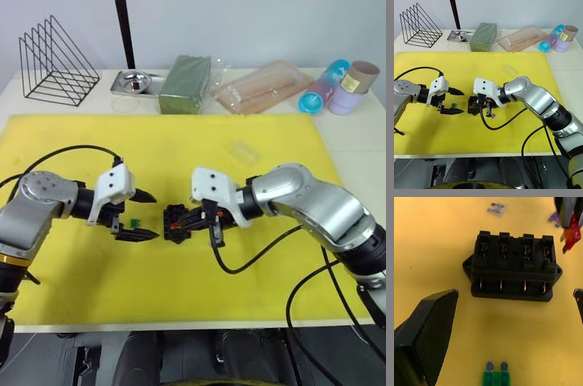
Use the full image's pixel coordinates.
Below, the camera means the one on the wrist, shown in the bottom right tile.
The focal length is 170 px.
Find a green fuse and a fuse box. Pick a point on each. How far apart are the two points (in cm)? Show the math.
Green fuse: pixel (495, 377), depth: about 10.5 cm
Fuse box: pixel (512, 266), depth: about 12.4 cm
Difference across the image: about 7.2 cm
Depth difference = 12.4 - 10.5 = 1.9 cm
Total distance = sqrt(difference across the image^2 + depth difference^2) = sqrt(7.2^2 + 1.9^2) = 7.4 cm
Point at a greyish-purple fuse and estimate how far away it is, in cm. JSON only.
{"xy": [498, 208], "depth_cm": 18.5}
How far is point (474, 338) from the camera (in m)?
0.117
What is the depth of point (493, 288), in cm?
13.3
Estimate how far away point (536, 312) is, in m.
0.131
